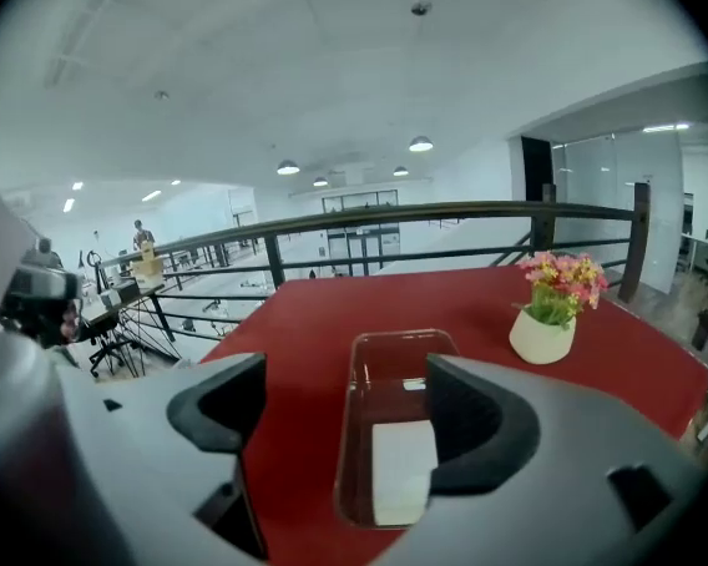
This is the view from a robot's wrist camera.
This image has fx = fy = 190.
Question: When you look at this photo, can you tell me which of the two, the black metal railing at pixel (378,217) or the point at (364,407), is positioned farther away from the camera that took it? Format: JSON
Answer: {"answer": "black metal railing at pixel (378,217)"}

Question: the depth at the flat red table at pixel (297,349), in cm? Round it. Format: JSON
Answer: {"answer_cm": 41}

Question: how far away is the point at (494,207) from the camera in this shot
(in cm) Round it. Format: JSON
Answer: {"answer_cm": 73}

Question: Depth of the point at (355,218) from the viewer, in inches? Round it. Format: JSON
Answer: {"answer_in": 32}

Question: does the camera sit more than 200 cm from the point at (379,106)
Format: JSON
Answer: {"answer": true}

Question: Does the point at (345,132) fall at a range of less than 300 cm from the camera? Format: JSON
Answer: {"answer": false}

